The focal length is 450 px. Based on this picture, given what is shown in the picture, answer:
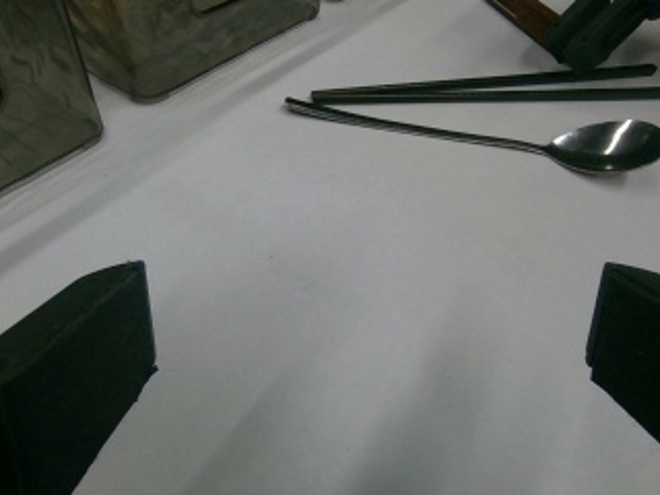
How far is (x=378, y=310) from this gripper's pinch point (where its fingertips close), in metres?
0.045

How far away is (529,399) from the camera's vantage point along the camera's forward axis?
14.1 cm

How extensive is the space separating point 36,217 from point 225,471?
117 mm

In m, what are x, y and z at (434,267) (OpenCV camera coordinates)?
(0.040, 0.007, 0.171)

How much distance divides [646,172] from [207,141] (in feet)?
0.716

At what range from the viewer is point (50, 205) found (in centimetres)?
16.9

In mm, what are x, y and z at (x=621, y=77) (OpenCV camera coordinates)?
(190, -111, 288)

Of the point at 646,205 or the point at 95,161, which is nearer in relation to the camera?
the point at 95,161

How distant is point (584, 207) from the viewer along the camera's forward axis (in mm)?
203

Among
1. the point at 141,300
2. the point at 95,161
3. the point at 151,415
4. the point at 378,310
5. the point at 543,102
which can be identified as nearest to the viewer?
the point at 141,300

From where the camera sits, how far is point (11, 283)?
0.480 feet

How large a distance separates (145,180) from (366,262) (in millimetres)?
96

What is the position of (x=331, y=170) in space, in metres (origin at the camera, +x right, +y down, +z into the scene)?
(0.000, -0.034, 0.200)

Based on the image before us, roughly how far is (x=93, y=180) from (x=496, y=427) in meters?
0.173

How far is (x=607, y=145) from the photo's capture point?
21.4 centimetres

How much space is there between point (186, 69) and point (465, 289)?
16.8 cm

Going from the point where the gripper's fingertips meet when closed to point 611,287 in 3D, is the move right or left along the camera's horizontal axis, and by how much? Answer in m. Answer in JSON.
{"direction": "right", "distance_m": 0.041}

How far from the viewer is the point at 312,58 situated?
0.260m

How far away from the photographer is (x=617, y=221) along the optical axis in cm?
19.9

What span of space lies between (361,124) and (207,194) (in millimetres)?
88

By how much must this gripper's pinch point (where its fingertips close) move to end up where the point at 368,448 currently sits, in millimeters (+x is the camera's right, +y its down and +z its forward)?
(1, 49, 12)

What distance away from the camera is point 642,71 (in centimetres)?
29.1

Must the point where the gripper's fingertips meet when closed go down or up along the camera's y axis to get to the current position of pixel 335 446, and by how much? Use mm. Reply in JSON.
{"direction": "down", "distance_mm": 48}

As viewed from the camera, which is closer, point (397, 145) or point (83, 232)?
point (83, 232)

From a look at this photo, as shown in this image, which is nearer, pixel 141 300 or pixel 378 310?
pixel 141 300

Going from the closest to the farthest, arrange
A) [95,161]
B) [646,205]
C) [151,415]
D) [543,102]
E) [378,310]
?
[151,415] → [378,310] → [95,161] → [646,205] → [543,102]

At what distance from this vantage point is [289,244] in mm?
170
